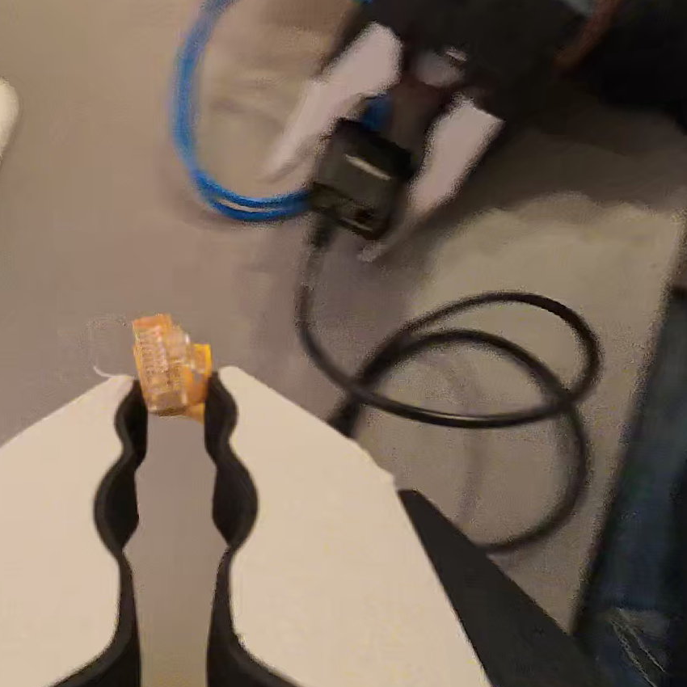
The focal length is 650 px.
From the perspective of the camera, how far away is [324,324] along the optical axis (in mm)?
439

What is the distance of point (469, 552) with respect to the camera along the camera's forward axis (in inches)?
3.43

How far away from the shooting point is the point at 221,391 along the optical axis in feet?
0.38

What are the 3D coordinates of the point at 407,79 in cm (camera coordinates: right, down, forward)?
(2.8, -14.8, 42.5)

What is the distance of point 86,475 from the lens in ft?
0.29

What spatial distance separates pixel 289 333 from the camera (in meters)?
0.43

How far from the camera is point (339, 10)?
507 mm

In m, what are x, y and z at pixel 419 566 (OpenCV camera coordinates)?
(0.009, 0.029, 0.083)

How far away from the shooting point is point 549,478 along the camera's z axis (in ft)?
1.41

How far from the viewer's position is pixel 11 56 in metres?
0.47

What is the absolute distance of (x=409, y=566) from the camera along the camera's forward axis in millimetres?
83

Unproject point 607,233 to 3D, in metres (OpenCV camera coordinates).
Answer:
(0.155, -0.062, 0.482)
